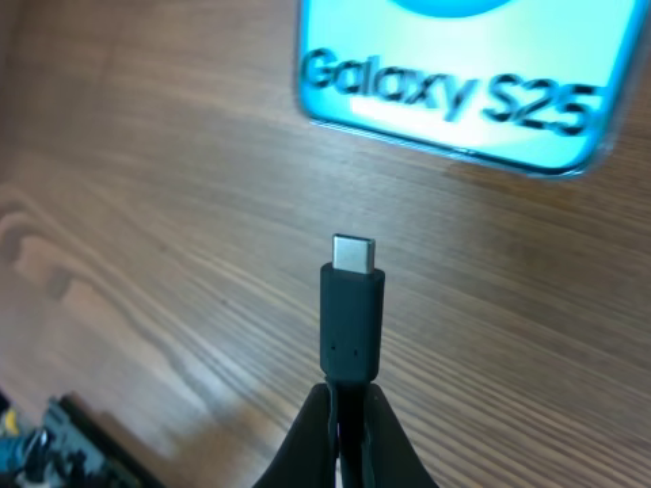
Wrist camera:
- depth to the spot at x=242, y=204: 41.9 cm
- sensor-to-spot at x=30, y=321 distance: 56.0 cm
- the spot at x=125, y=199 depth estimate: 50.5 cm
- depth order the spot at x=490, y=204 vs the spot at x=205, y=465 - farther: the spot at x=205, y=465
- the spot at x=511, y=237 camera range: 29.5 cm
- the spot at x=525, y=335 distance from viewpoint: 28.2 cm
